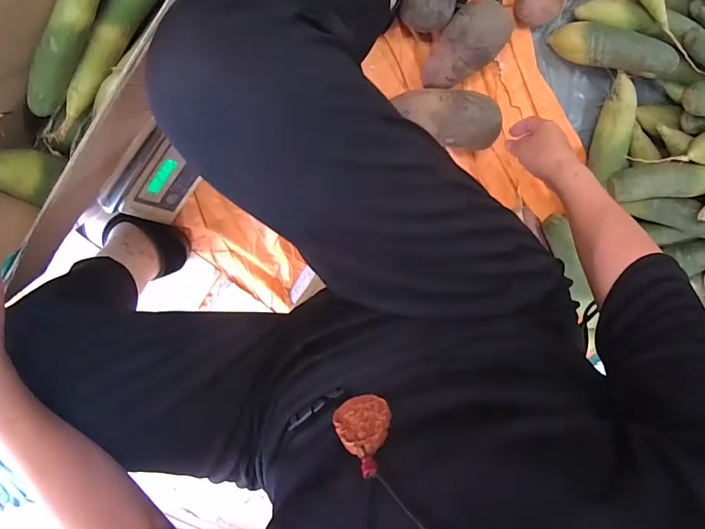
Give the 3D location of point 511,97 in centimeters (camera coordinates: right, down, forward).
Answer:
(22.8, -24.5, 62.2)

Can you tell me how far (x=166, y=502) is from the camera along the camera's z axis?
0.934 metres

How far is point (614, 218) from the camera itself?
376mm

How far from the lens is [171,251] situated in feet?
2.167

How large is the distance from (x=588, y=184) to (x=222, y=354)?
0.383m

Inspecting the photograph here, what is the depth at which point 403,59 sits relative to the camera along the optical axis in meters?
0.604

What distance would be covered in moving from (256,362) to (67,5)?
378 mm

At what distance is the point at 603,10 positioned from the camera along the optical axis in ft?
1.757

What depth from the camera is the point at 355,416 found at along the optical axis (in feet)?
0.895

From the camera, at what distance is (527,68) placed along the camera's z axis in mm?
608

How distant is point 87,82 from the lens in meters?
0.410

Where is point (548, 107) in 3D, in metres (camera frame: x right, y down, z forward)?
(0.286, -0.234, 0.622)

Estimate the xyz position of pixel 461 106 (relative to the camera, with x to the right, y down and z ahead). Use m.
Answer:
(0.135, -0.202, 0.560)

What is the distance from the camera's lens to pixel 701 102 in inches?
19.47
